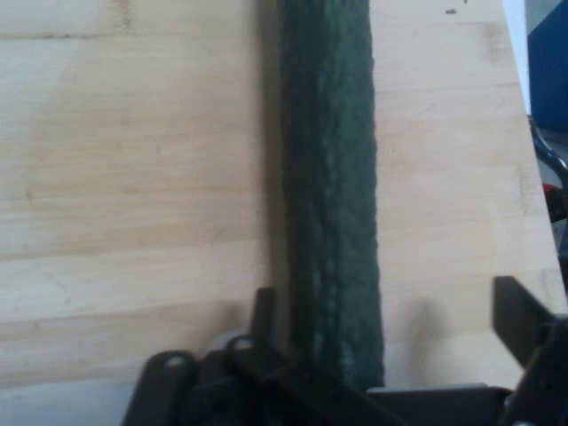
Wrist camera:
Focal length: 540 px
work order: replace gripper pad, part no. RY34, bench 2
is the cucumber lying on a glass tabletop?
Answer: no, it's lying on a light wooden surface.
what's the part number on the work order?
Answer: RY34
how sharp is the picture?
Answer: a bit blurry and grainy
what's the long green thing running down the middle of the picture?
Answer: a cucumber
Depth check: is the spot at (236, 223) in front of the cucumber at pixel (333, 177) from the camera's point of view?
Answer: No
